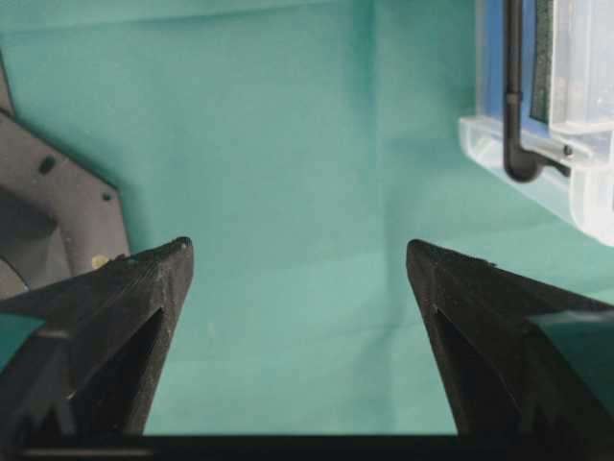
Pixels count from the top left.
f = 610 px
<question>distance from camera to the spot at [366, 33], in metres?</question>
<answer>0.397</answer>
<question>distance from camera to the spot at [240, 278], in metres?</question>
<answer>0.442</answer>
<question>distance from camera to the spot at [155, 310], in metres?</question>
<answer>0.136</answer>
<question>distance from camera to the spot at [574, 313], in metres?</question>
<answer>0.104</answer>
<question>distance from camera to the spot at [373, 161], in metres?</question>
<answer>0.428</answer>
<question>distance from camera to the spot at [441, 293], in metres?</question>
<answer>0.140</answer>
